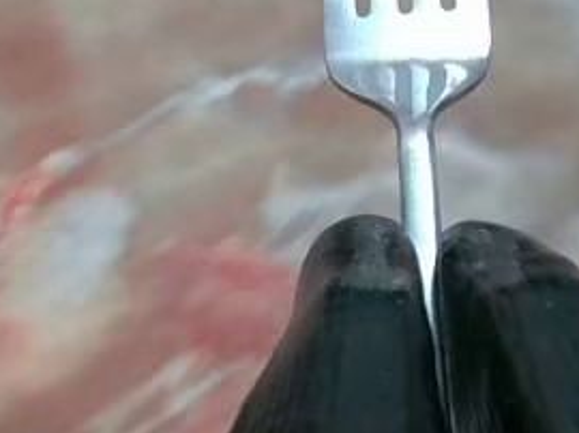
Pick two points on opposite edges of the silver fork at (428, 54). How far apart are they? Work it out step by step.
True span ~ 2.3 cm
Edge pixels: (327, 54), (487, 54)
Span in pixels = 487 - 327 = 160 px
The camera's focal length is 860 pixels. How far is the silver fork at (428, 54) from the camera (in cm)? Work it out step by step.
Distance = focal length * true span / span in pixels = 860 * 2.3 / 160 = 12.4 cm
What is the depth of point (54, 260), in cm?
23.9
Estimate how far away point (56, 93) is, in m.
0.30
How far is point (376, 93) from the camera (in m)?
0.12
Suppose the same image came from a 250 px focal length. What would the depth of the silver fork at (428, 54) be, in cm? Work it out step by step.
Distance = focal length * true span / span in pixels = 250 * 2.3 / 160 = 3.6 cm
